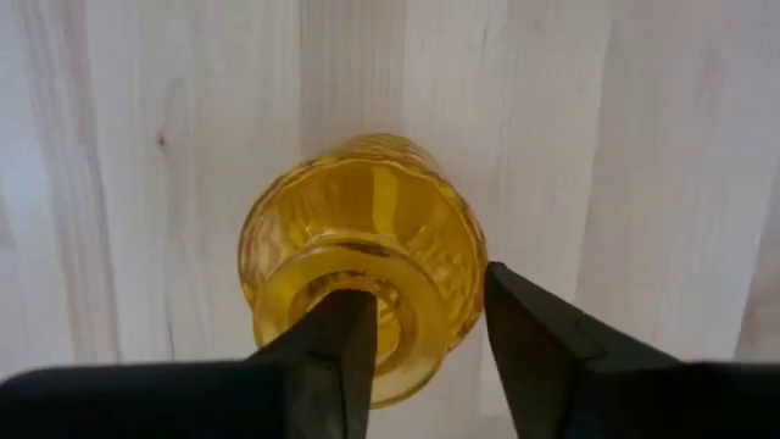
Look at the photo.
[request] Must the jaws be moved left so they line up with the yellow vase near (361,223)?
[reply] yes
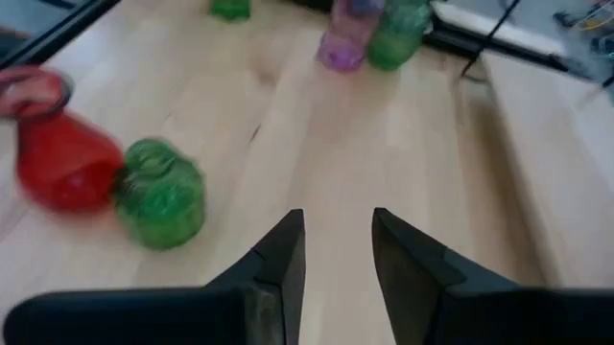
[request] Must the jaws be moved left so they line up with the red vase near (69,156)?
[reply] yes
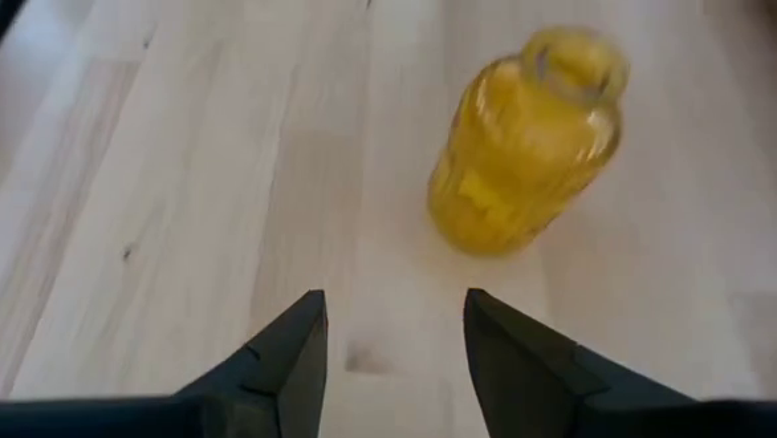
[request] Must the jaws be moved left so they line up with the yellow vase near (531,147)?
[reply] no
